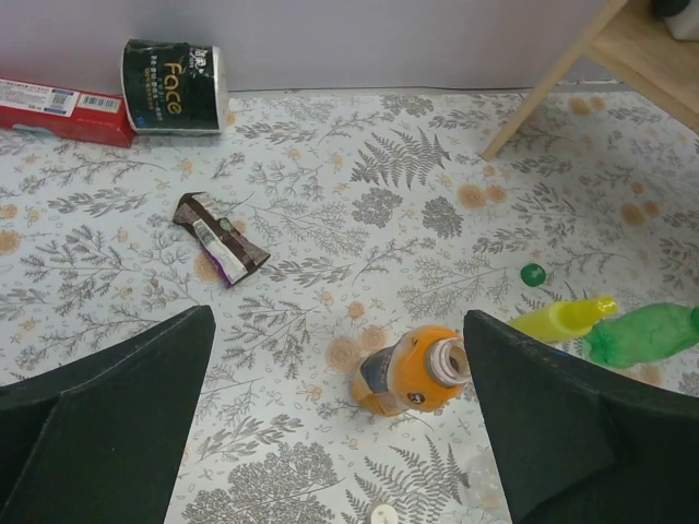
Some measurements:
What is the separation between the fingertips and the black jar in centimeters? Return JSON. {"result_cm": 42.9}
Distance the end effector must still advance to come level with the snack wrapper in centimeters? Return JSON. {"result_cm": 25.0}
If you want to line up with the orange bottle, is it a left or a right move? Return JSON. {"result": "right"}
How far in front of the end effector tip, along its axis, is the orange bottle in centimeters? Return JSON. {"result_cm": 5.9}
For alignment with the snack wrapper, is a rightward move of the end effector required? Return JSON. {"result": false}
